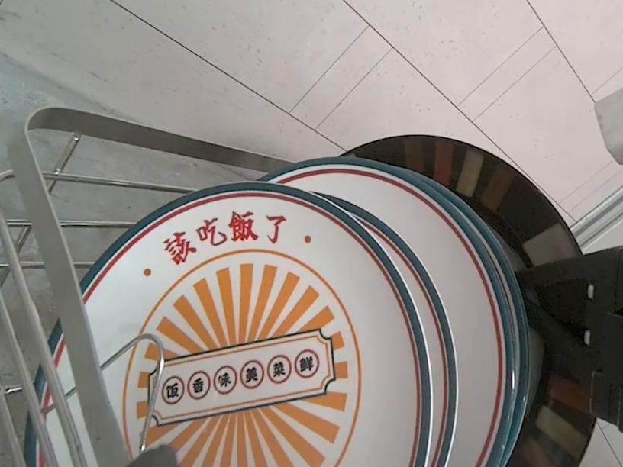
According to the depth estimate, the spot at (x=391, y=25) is 494 millimetres from the camera.
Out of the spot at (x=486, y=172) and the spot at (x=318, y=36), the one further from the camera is the spot at (x=318, y=36).
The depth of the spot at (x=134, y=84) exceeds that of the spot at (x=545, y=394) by 221 millimetres.
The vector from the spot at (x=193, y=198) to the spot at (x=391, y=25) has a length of 319 millimetres.
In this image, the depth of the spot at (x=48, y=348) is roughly 272 millimetres.
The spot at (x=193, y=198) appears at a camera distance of 267 millimetres.
